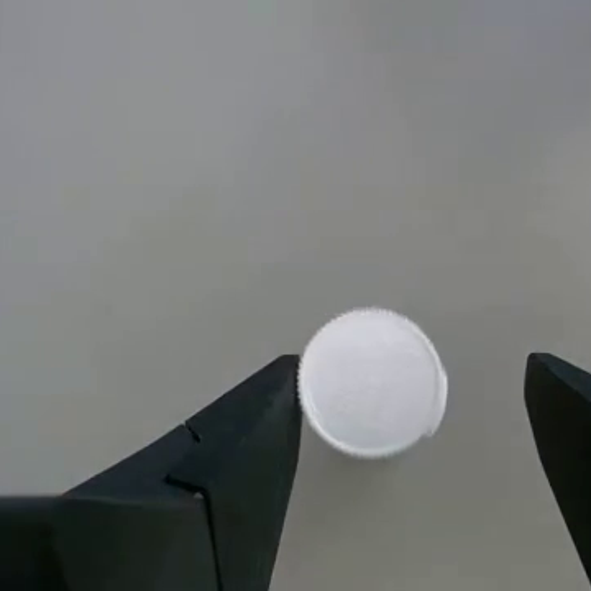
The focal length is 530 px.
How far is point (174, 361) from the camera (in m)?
0.16
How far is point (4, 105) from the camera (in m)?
0.20
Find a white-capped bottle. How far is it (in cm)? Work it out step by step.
Position in the image: (371, 381)
Edges: (338, 317), (404, 451)
Span in pixels = sqrt((404 - 338)^2 + (451 - 317)^2) = 149 px
Real span ≈ 2.7 cm
Depth = focal length * real span / span in pixels = 530 * 2.7 / 149 = 9.6 cm
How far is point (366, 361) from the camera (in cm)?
9.7
